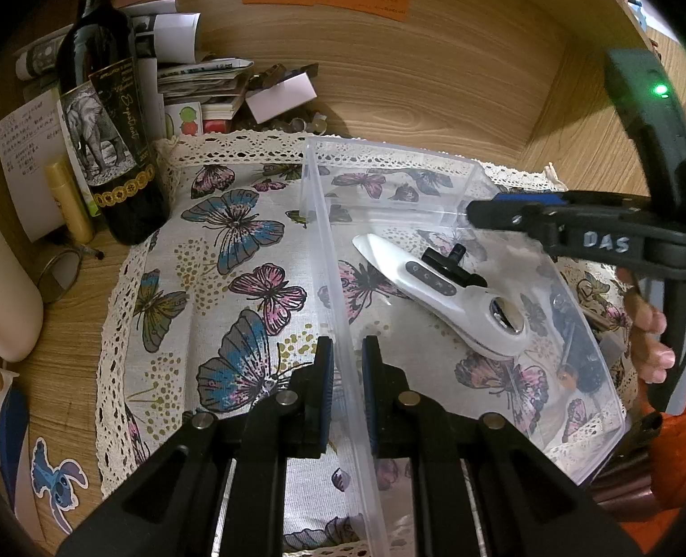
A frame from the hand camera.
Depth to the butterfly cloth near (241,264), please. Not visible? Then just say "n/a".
19.6 cm.

